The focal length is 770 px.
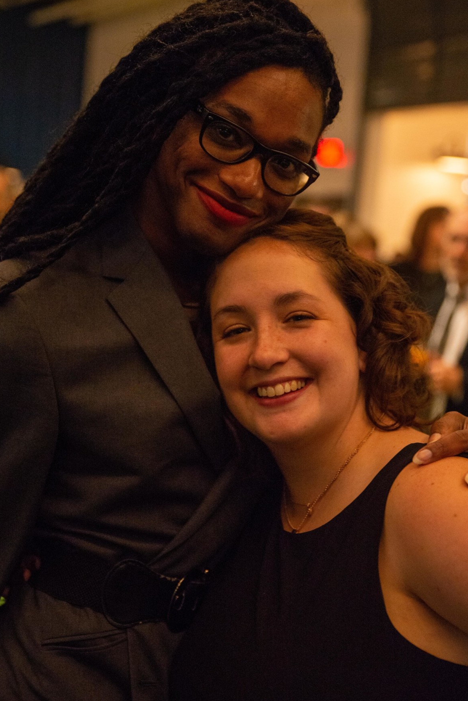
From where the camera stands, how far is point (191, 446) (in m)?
1.34

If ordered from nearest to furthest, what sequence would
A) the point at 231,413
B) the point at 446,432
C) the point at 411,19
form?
the point at 446,432 → the point at 231,413 → the point at 411,19

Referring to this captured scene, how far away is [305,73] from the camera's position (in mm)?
1334

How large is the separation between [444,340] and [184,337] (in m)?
2.22

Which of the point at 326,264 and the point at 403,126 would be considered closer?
the point at 326,264

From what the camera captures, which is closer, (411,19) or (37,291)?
(37,291)

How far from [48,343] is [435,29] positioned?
5988 mm

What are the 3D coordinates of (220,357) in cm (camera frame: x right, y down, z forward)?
(-2, 1, 134)

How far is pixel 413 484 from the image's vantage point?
110 centimetres

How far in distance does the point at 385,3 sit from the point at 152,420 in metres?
6.31

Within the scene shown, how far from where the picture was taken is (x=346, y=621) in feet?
3.68

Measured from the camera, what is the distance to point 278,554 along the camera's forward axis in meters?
1.31

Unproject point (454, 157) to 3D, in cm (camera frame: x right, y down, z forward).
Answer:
(193, -169, 667)

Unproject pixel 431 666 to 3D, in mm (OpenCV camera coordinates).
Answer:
(268, 430, 1052)

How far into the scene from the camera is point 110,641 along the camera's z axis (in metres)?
1.29

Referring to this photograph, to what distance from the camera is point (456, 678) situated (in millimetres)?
1053

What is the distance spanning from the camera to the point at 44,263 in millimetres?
1273

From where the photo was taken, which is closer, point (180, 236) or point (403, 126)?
point (180, 236)

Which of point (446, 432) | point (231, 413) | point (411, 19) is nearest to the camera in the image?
point (446, 432)

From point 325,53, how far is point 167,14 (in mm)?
341

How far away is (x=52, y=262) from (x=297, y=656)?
735 mm

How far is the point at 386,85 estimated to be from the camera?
265 inches

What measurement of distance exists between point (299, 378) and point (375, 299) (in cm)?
23
